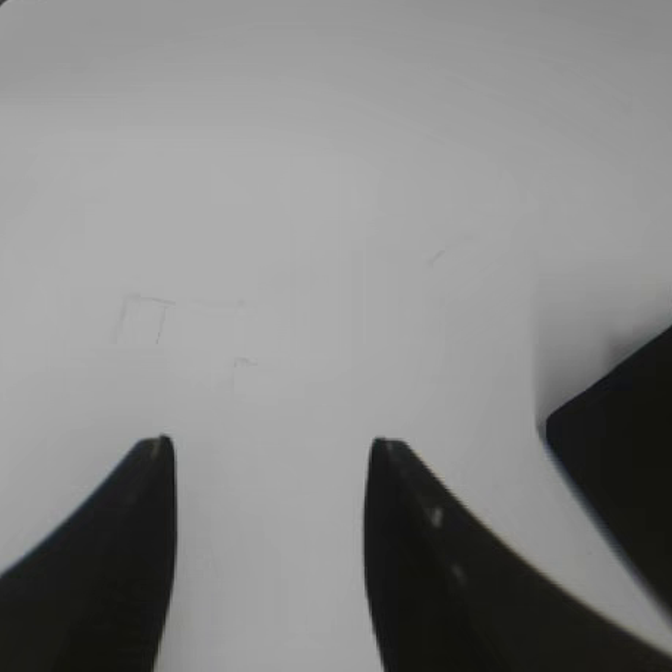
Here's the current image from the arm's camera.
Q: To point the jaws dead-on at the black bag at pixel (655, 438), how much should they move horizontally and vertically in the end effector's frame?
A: right: 174 millimeters, then down: 100 millimeters
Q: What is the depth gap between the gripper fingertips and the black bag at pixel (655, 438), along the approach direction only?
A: 185 millimeters
